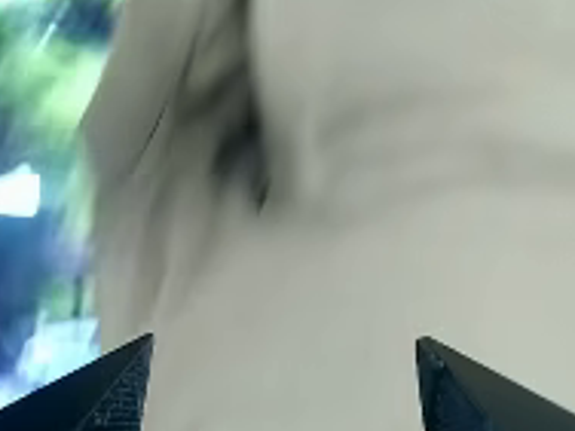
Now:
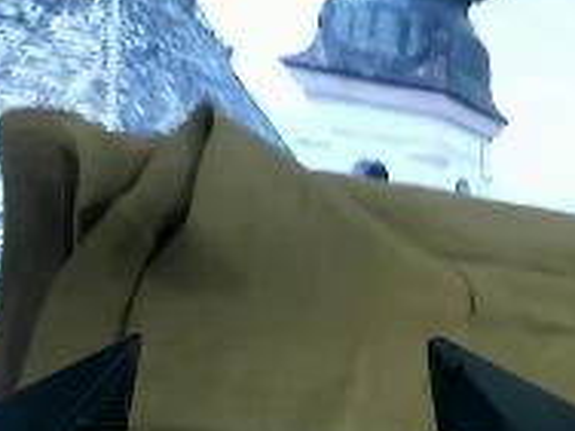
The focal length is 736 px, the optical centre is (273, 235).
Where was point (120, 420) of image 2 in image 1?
on the gripper
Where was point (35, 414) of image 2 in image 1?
on the gripper
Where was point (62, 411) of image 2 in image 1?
on the gripper
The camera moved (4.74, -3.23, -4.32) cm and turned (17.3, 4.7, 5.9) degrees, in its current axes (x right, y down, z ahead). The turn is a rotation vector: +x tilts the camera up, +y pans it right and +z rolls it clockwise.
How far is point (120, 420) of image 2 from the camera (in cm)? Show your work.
In image 1: it moves with the camera, so can't triangulate
Estimated depth: about 14.5 cm
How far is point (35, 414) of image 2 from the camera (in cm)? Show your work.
In image 1: it moves with the camera, so can't triangulate
Estimated depth: about 11.3 cm
